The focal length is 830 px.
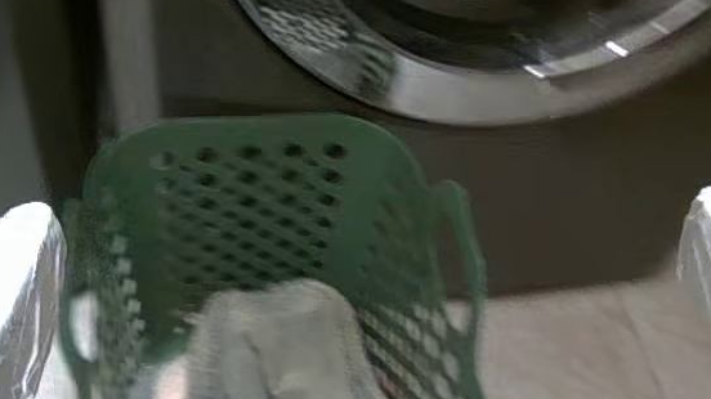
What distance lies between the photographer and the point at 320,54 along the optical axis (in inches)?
28.48

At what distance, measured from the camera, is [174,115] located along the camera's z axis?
774 mm

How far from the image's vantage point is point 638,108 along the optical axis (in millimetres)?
853

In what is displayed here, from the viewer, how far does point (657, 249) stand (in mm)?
1040

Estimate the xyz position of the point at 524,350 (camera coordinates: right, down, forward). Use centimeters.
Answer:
(20.4, 18.4, 101.6)

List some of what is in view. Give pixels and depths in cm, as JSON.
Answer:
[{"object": "laundry basket", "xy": [272, 171], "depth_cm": 80.4}]

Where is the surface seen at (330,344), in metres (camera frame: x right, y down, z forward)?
(-0.024, 0.136, 0.781)

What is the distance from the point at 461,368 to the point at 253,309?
23.7 centimetres

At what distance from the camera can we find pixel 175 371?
2.519 ft

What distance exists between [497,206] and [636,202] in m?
0.169

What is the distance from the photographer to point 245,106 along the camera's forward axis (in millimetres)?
769

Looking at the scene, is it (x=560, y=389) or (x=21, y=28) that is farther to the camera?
(x=560, y=389)

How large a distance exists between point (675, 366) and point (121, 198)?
0.696 meters

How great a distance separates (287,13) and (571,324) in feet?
1.892

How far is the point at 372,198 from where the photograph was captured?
2.671 ft

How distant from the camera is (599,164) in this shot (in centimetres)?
89.8
